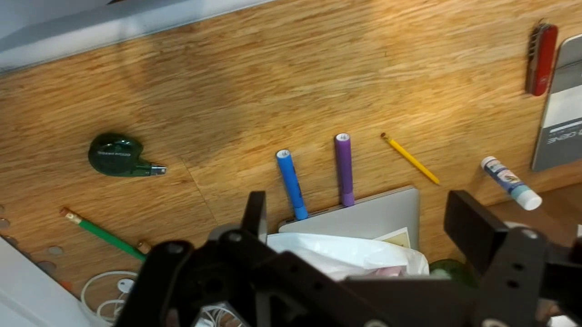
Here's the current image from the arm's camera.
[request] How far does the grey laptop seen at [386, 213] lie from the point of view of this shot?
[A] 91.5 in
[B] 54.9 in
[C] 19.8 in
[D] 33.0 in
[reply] [C]
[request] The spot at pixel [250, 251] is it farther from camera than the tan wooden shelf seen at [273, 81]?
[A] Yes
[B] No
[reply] [B]
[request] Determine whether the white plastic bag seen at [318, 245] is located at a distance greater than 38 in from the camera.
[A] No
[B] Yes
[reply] [A]
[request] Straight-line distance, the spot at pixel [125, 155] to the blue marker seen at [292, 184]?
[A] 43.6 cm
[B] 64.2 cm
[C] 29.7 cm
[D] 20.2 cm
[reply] [D]
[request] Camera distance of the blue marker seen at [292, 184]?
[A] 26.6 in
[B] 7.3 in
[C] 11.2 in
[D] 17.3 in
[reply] [D]
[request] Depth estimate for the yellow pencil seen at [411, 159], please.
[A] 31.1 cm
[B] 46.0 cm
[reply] [B]
